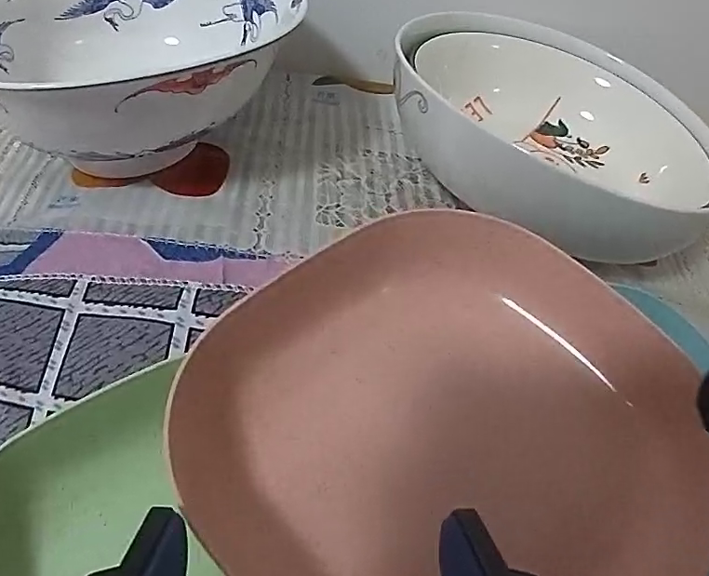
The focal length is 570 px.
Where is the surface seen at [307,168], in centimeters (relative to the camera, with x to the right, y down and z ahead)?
(-2.4, -6.3, 29.7)

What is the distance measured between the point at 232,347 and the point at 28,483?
77mm

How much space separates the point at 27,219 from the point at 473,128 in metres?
0.21

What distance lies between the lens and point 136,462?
0.536ft

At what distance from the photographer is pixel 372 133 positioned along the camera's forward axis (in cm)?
33.5

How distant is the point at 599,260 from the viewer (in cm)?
25.8

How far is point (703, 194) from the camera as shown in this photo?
266 millimetres

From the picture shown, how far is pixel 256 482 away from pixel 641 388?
12.0 centimetres

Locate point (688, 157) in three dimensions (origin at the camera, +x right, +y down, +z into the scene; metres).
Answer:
(0.198, -0.084, 0.295)

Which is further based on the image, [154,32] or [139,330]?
[154,32]

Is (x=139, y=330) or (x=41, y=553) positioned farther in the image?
(x=139, y=330)

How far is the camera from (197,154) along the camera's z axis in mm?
298

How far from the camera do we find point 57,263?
0.21 metres

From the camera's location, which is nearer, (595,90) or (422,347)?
(422,347)

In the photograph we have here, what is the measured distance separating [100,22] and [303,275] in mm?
255

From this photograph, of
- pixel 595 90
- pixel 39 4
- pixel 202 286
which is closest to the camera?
pixel 202 286

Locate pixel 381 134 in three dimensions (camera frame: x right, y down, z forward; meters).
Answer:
(0.017, -0.092, 0.335)

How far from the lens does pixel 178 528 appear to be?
0.329 feet

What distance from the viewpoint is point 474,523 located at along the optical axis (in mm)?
101

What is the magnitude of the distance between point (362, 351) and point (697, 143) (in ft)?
0.86

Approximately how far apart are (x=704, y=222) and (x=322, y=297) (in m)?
0.19

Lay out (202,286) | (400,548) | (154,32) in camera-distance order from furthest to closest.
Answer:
(154,32) → (202,286) → (400,548)

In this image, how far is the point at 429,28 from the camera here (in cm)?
31.2
